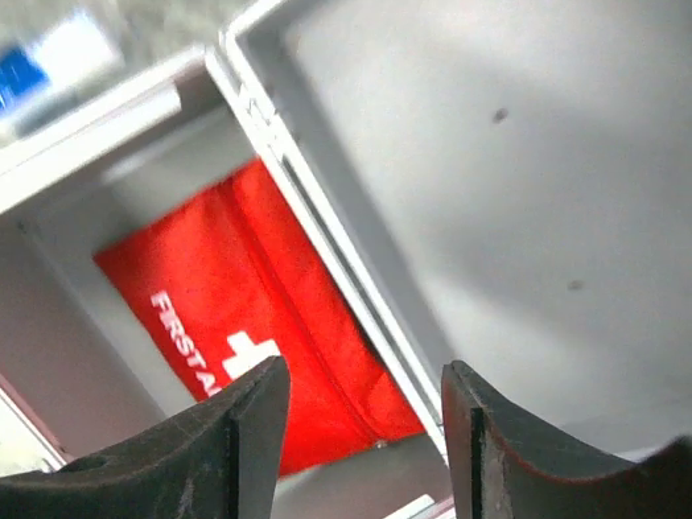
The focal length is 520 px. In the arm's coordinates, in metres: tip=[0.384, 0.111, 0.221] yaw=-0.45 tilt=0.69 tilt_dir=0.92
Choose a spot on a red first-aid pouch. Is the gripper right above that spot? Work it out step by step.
Red first-aid pouch: pixel (226, 283)
Going straight down, the gripper lands at: (345, 299)
Gap right in the picture: about -0.061 m
Gap up in the picture: about -0.002 m
Picture right, in the arm's axes = (cos(yaw), sin(yaw)) = (cos(-0.45), sin(-0.45)) = (0.900, -0.435)
Picture up, in the arm's axes = (-sin(yaw), cos(yaw)) = (0.435, 0.900)
Move = gap right * picture right + gap up * picture up = -0.061 * (0.900, -0.435) + (-0.002) * (0.435, 0.900) = (-0.056, 0.025) m
New position = tip + move = (0.384, 0.111) + (-0.056, 0.025) = (0.328, 0.136) m
Length of the move = sqrt((-0.056)^2 + 0.025^2) = 0.061 m
Lined up (within 0.02 m)? 0.061 >= 0.02, so no
